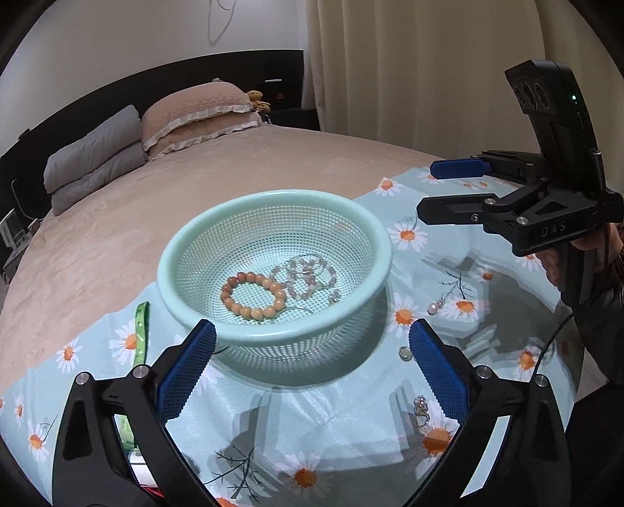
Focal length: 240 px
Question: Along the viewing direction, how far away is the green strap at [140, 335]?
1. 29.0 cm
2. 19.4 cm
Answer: 2.

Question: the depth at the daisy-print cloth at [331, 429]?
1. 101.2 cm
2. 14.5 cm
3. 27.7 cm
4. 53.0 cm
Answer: 2.

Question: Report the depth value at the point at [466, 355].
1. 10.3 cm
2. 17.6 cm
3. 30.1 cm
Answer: 2.

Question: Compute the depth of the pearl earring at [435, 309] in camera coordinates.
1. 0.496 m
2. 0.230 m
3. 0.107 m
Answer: 2.

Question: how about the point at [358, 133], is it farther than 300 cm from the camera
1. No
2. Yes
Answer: 1.

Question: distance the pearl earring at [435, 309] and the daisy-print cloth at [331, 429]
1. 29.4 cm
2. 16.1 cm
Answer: 2.

